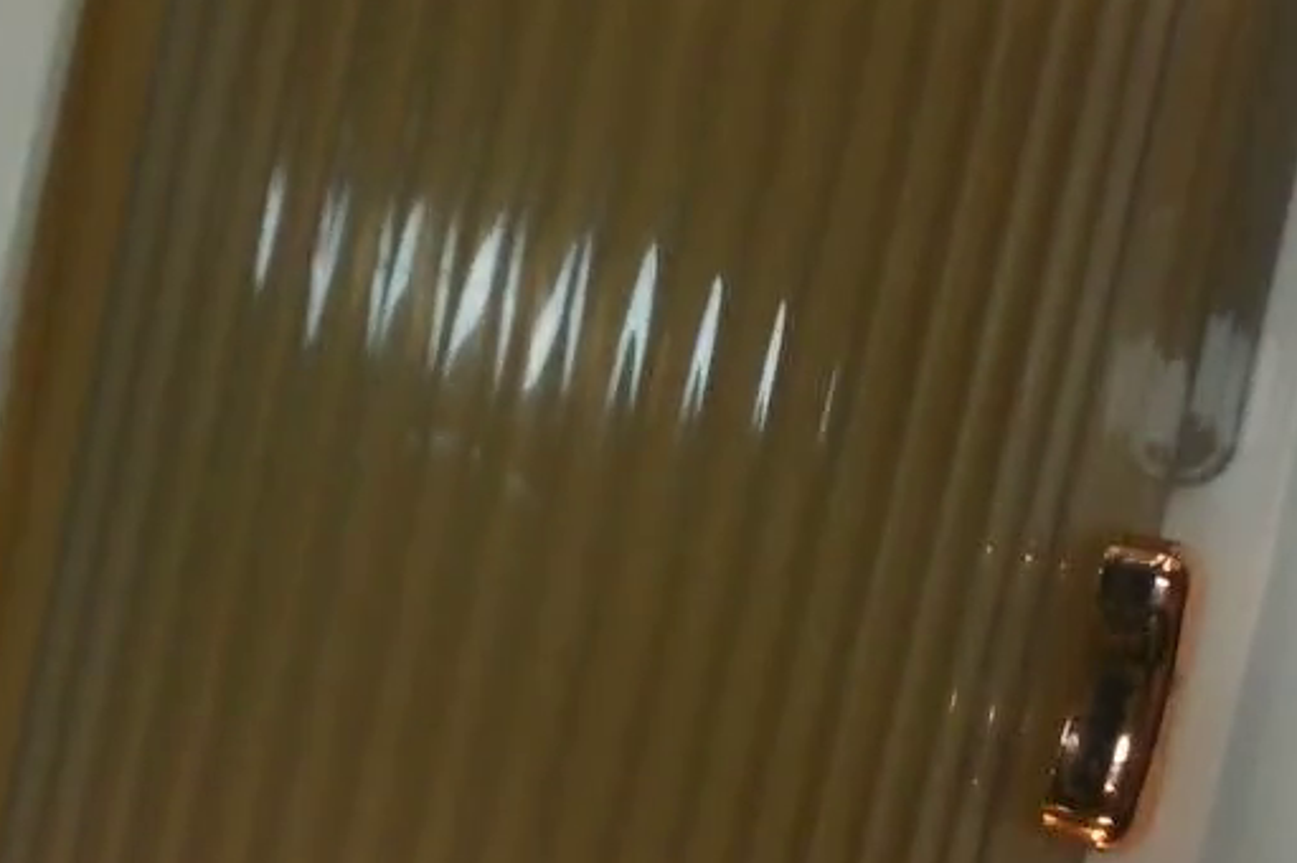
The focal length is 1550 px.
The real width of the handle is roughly 1 centimetre.
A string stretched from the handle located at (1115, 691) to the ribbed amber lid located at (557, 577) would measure 8 centimetres.
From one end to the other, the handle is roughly 4 centimetres.
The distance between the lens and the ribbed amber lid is 23 centimetres.
